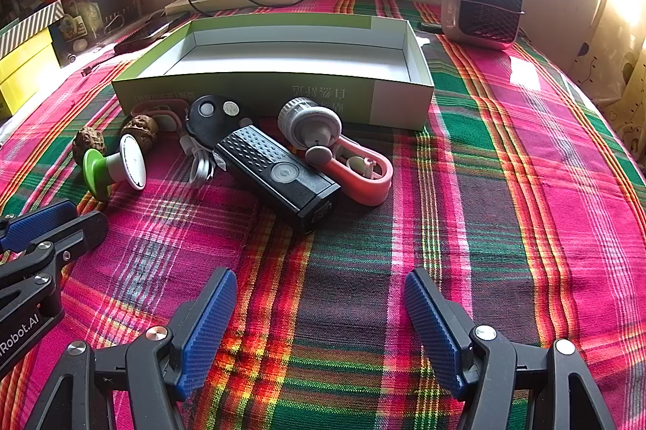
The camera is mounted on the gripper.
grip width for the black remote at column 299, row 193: 0.026 m
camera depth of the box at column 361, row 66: 0.249 m
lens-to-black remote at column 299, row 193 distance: 0.128 m
